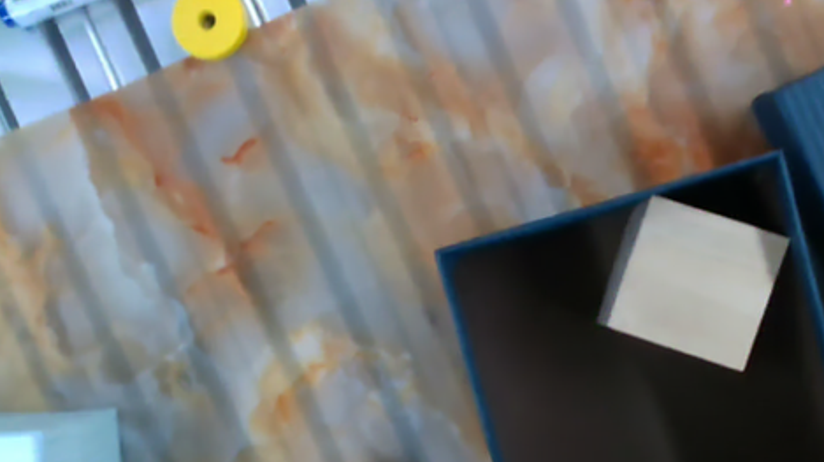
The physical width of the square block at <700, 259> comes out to 6 cm.
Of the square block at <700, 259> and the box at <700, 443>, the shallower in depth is the square block.
